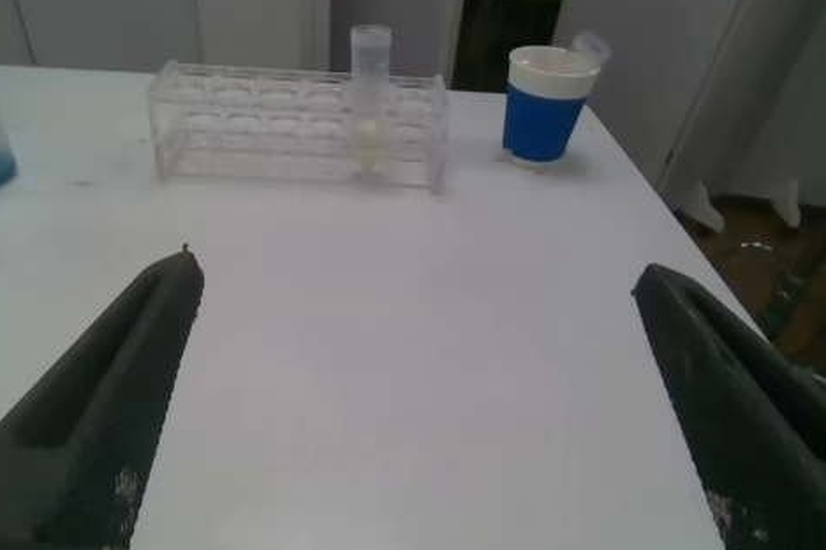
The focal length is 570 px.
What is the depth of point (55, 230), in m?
0.42
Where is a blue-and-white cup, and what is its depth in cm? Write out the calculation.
Pixel: (553, 73)
Endpoints: (546, 162), (556, 48)
Span in the image = √((556 - 546)² + (162 - 48)²) = 114 px
Actual span ≈ 10.1 cm
Depth = focal length · actual span / span in the image = 570 · 10.1 / 114 = 50.5 cm
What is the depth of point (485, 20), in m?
2.57
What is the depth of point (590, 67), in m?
0.48
